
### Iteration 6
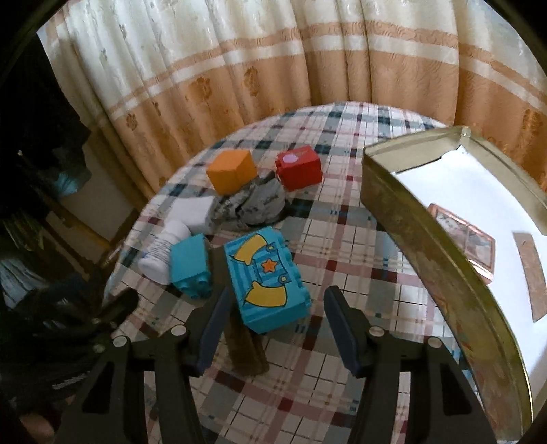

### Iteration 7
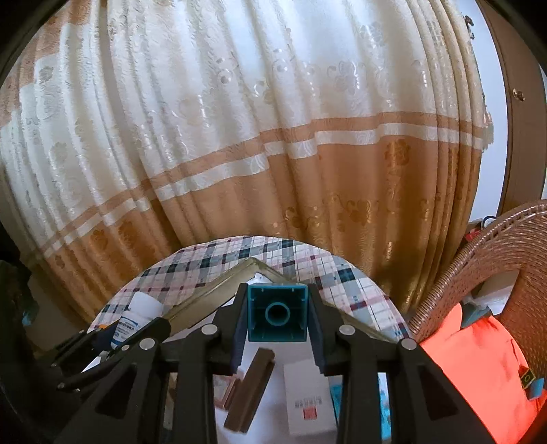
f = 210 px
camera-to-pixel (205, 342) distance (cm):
7
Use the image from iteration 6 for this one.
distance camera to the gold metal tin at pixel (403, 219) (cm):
13
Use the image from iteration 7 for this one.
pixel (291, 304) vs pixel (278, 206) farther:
pixel (278, 206)
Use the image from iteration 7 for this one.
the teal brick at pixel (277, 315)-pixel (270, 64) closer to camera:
teal brick at pixel (277, 315)
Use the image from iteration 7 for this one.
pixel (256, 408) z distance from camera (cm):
16
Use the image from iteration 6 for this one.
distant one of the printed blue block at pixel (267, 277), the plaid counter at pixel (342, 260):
plaid counter
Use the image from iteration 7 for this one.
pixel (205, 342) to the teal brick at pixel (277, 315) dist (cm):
5
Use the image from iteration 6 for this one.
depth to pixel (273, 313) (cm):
11
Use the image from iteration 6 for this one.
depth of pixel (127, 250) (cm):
21
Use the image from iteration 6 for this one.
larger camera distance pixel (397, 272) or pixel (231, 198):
pixel (231, 198)
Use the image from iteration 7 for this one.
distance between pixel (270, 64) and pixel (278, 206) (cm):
30
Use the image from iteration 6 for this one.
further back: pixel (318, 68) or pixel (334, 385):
pixel (318, 68)
